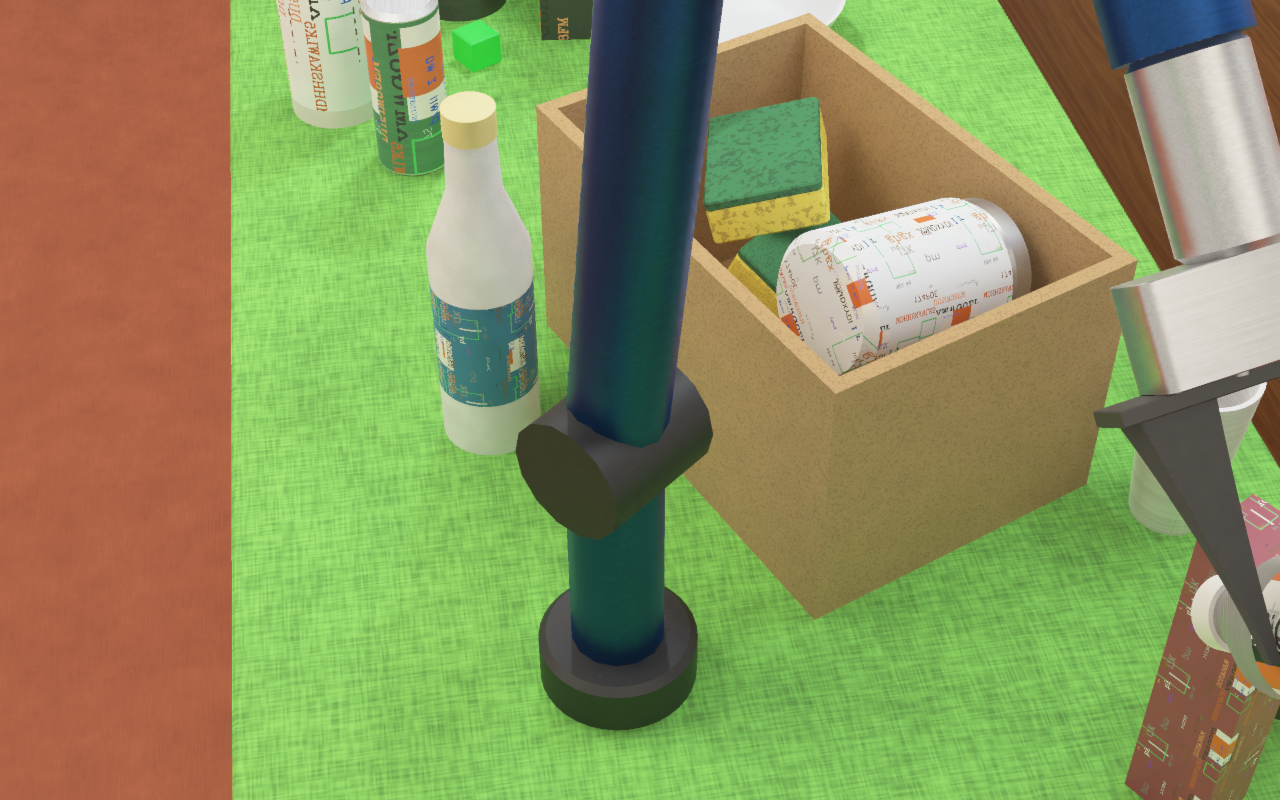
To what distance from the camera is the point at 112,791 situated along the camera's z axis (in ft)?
6.27

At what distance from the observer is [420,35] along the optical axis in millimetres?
1247

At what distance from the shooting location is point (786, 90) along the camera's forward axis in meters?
1.18

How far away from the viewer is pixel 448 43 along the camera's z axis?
4.787 ft

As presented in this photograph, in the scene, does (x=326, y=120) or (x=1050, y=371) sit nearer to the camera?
(x=1050, y=371)

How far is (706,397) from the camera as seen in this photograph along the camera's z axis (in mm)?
1031

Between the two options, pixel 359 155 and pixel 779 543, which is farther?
pixel 359 155

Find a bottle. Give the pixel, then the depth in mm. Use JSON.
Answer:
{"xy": [481, 288], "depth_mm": 1025}

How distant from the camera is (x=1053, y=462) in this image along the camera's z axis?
1056 millimetres

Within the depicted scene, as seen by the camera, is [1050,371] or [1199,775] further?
[1050,371]

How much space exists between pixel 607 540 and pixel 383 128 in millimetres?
519

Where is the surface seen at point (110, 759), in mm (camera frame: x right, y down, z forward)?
(-562, 381, 1941)

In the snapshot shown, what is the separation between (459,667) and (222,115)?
2.01 metres

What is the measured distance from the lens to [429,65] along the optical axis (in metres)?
1.27

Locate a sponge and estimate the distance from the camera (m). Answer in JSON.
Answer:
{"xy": [766, 171], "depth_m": 1.071}

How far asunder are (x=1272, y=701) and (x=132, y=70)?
244.1 cm

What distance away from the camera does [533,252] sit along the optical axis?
1260 mm

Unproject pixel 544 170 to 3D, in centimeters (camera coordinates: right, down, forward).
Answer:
(-5.8, -14.0, 111.3)

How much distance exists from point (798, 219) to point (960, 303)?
0.12 meters
